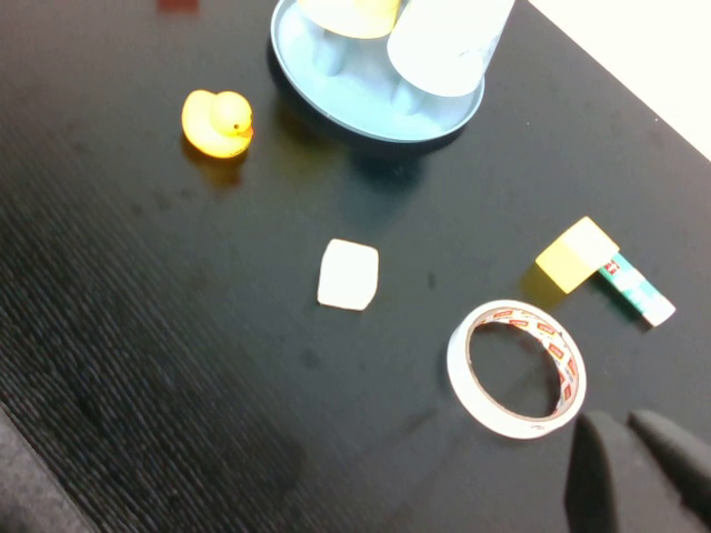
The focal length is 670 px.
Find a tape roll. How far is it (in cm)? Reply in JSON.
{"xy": [514, 313], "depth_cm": 47.8}
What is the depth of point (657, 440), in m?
0.100
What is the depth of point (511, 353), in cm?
48.0
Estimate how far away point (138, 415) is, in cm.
39.0
